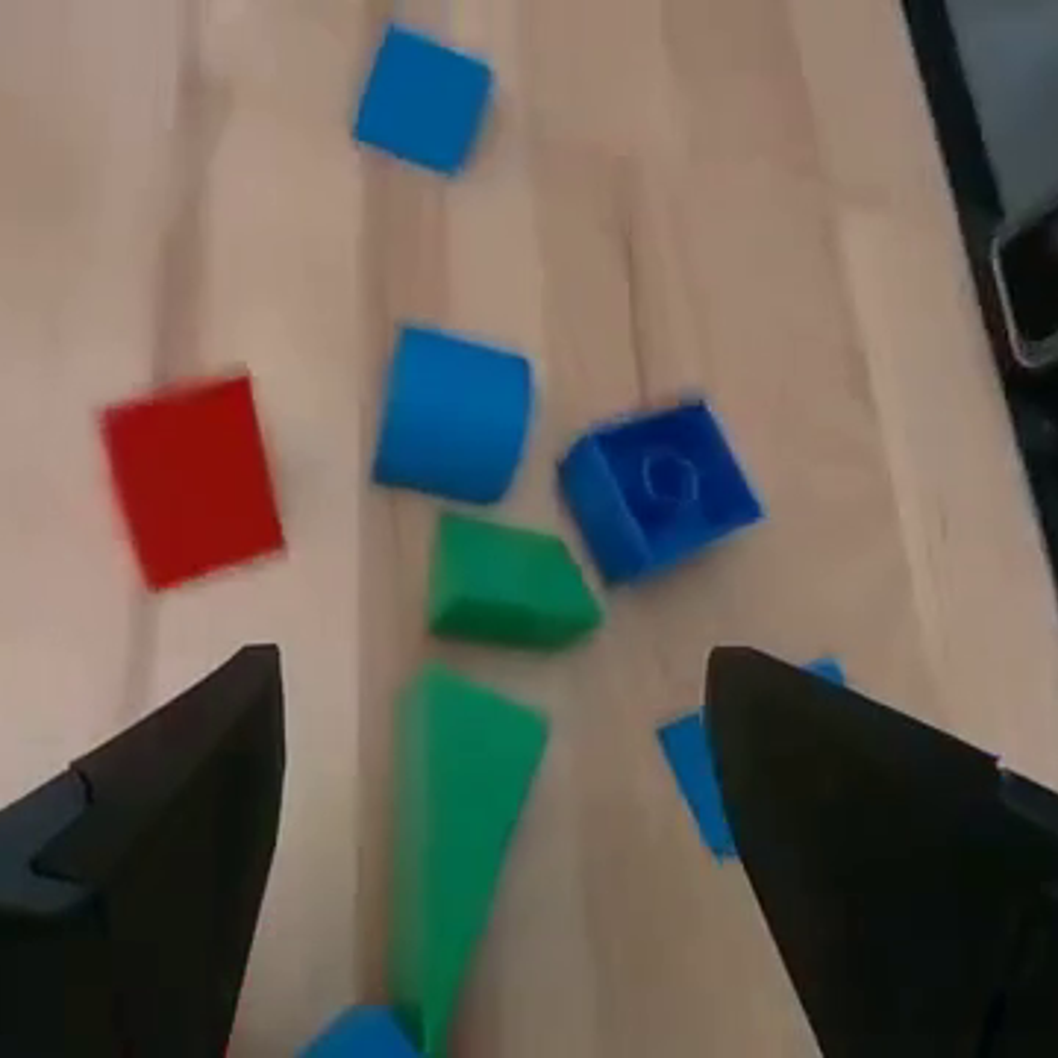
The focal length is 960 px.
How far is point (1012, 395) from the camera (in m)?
0.27
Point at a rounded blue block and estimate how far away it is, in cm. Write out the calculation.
Pixel: (456, 412)
Edge pixels: (439, 494), (470, 341)
Size in the image = √((470 − 439)² + (494 − 341)²) = 156 px
Real size ≈ 3.4 cm
Distance = focal length × real size ÷ size in the image = 960 × 3.4 ÷ 156 = 20.9 cm
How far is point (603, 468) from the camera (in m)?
0.20
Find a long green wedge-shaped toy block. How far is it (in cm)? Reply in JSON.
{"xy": [474, 736], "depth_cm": 17.0}
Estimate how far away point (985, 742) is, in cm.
22.9
